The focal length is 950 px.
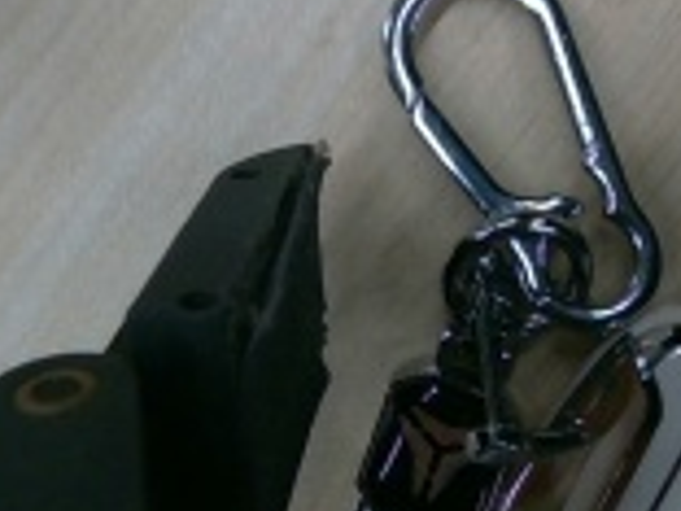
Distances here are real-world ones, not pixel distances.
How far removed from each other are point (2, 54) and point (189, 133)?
2.6cm

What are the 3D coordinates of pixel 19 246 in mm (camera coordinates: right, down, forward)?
(-40, -2, 126)

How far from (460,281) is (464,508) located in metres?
0.026

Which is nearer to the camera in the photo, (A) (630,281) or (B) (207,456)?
(B) (207,456)

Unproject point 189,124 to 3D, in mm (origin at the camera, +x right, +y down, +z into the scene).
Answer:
(-18, -17, 120)

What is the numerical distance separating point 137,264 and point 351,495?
39 millimetres

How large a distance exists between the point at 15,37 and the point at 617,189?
0.253 feet

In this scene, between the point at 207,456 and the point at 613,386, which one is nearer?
the point at 207,456

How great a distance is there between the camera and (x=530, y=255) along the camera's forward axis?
4.24 inches

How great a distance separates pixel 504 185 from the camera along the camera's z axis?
0.115 meters

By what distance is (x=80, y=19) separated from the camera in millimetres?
121

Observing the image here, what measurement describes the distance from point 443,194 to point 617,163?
22mm

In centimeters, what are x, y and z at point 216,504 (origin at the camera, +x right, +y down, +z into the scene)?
(-0.9, 1.8, 7.3)

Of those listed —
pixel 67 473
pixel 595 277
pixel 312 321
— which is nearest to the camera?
pixel 67 473

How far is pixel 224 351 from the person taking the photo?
7.0cm

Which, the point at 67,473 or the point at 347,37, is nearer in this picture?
the point at 67,473

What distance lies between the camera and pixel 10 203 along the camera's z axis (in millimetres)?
125

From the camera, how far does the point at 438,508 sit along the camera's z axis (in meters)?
0.113

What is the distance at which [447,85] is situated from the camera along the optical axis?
114 mm

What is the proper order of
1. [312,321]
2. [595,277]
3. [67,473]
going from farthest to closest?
[595,277] → [312,321] → [67,473]

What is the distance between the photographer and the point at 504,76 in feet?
0.371

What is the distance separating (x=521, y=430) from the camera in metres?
0.107
